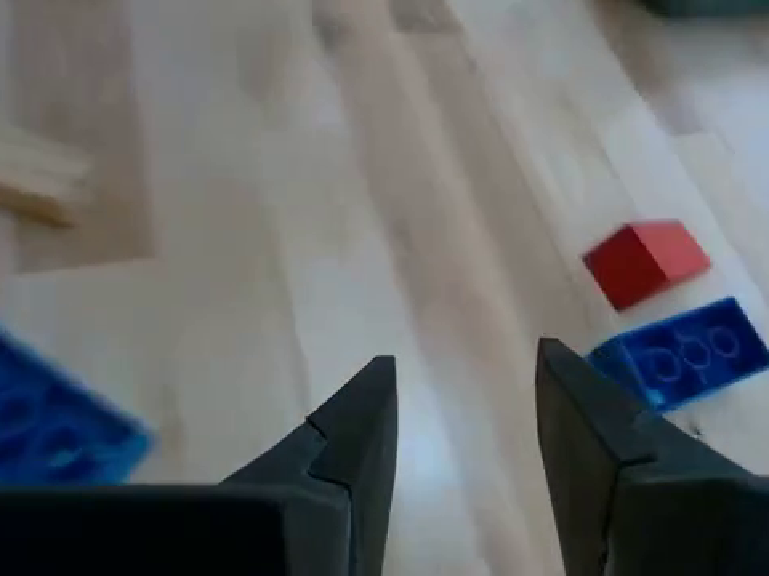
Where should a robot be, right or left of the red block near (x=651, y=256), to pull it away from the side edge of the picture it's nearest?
left
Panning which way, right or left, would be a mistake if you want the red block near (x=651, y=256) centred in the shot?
left
